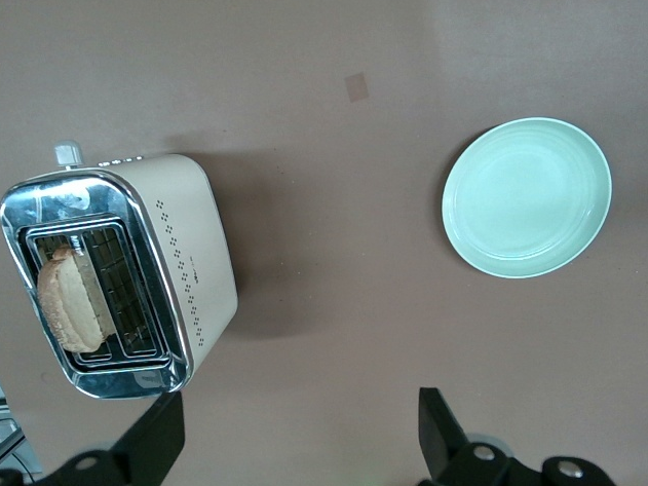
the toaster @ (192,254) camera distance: 443 millimetres
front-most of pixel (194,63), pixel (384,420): pixel (194,63)
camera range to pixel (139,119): 523 millimetres
